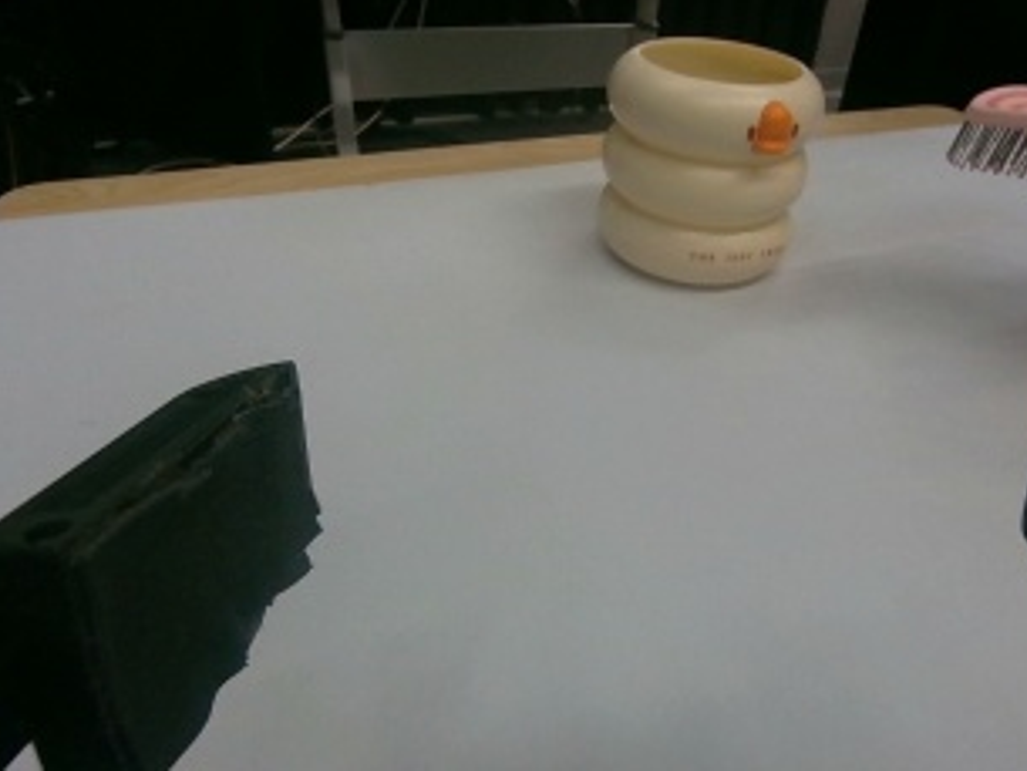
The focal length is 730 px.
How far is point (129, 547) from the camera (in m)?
0.059
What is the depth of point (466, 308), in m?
0.337
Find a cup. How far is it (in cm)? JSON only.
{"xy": [715, 163], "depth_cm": 32.7}
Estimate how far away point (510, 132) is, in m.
2.136
